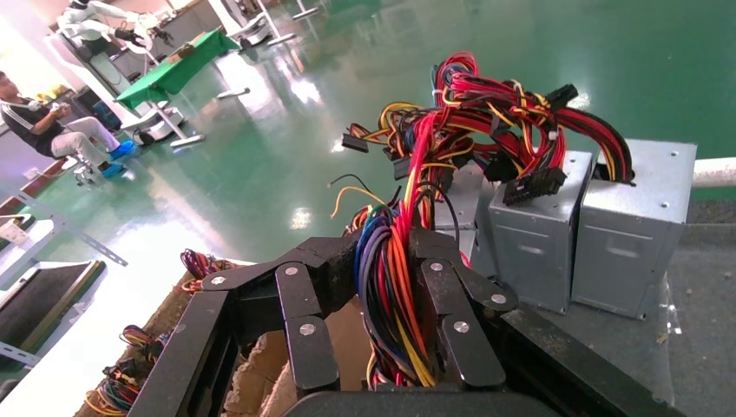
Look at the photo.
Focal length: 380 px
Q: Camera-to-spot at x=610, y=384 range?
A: 0.072 m.
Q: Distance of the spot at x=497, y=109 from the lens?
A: 0.291 m.
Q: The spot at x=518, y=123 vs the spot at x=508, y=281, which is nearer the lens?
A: The spot at x=518, y=123.
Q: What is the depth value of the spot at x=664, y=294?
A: 0.364 m.
